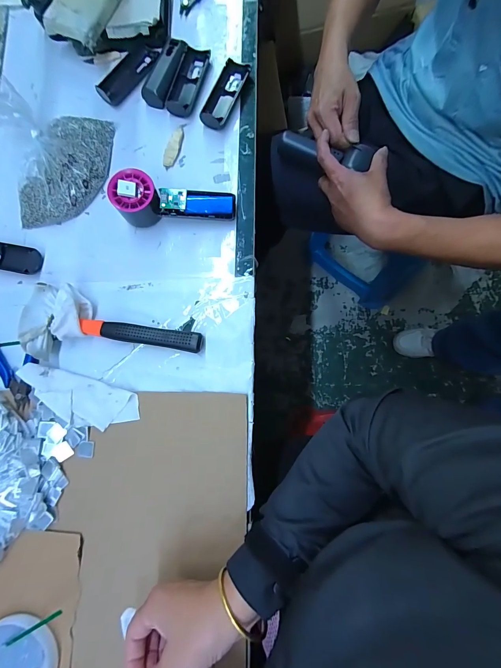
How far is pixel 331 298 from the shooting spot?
112.8 cm

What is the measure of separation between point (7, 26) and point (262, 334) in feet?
3.020

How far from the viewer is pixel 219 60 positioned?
452 mm

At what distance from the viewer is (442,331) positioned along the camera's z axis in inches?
39.96

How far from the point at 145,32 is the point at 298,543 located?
67.6 cm

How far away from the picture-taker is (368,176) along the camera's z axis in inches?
17.26

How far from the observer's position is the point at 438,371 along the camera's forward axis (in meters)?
1.050

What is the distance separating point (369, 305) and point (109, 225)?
3.025 ft

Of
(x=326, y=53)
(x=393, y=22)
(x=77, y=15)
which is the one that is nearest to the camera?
(x=77, y=15)

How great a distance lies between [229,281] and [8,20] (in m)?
0.567

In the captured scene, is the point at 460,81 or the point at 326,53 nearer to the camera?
the point at 460,81

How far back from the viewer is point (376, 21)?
96.9cm

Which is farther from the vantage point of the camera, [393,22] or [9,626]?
[393,22]

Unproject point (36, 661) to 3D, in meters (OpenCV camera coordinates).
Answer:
(-0.258, 0.395, 0.370)

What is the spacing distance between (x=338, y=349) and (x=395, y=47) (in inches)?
31.31

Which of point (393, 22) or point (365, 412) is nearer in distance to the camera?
point (365, 412)

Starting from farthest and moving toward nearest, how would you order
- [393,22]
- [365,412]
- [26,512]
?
[393,22], [26,512], [365,412]

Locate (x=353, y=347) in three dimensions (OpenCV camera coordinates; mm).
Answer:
(367, 50, 1095)

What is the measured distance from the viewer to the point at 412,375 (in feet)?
3.443

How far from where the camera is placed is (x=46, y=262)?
0.439m

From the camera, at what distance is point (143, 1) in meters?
0.437

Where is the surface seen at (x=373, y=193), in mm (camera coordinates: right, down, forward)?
(171, -196, 428)

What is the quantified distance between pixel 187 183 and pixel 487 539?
1.544 feet
